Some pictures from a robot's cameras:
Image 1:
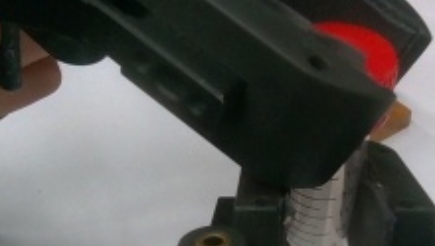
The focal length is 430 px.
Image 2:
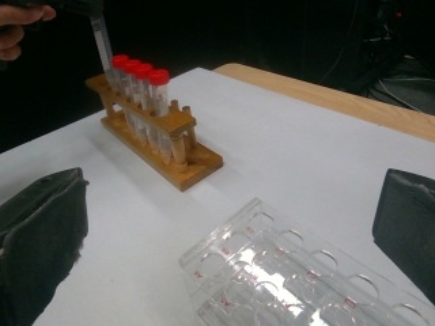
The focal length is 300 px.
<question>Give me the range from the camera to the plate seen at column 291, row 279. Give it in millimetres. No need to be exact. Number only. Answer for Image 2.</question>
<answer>178</answer>
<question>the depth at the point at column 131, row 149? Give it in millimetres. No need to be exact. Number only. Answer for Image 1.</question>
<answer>351</answer>
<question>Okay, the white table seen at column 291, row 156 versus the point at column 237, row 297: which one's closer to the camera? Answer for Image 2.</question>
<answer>point at column 237, row 297</answer>
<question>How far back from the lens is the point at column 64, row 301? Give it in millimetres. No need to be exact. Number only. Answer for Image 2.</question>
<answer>255</answer>
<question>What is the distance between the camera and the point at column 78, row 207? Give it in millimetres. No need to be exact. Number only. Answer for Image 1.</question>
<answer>314</answer>
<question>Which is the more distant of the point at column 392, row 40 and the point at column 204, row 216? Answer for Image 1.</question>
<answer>point at column 204, row 216</answer>
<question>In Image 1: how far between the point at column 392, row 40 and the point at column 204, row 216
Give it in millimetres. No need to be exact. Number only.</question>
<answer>235</answer>
